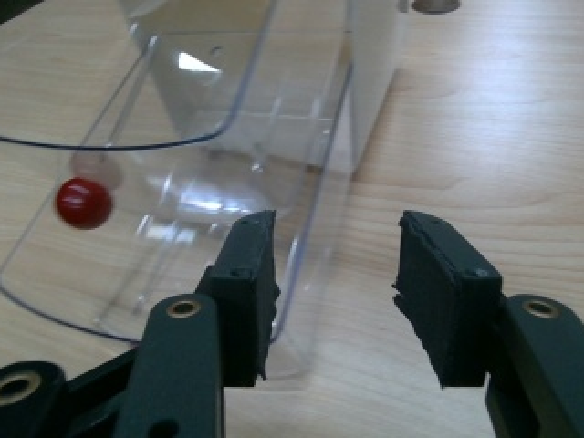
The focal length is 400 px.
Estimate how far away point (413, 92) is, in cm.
31.0
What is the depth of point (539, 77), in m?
0.303
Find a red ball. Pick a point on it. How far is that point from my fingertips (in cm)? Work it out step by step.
Where the fingertips would meet: at (337, 241), depth ~ 11.2 cm
Red ball: at (83, 201), depth ~ 12.5 cm
Forward = object depth - fingertip depth = 12.5 - 11.2 = 1.3 cm
Right of the fingertips ~ -7.9 cm
Down from the fingertips ~ -1.2 cm
Distance = sqrt(forward**2 + right**2 + down**2) = sqrt(1.3**2 + (-7.9)**2 + (-1.2)**2) = 8.1 cm
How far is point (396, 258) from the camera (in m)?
0.212
